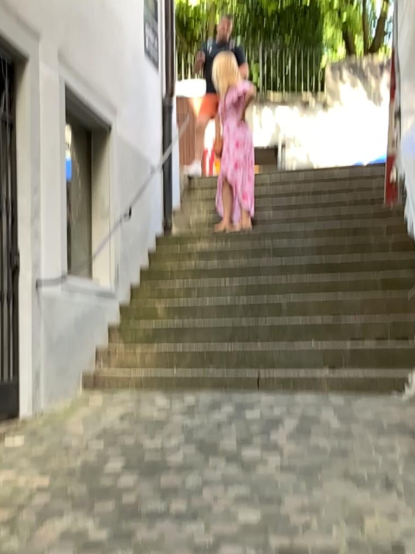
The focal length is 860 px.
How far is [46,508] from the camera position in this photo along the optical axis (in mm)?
3408

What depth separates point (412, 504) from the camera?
3.28m

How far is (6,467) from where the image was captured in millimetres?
4038

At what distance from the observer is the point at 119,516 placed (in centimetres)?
328

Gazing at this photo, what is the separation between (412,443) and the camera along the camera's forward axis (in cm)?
413

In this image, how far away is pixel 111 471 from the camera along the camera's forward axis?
12.8 ft
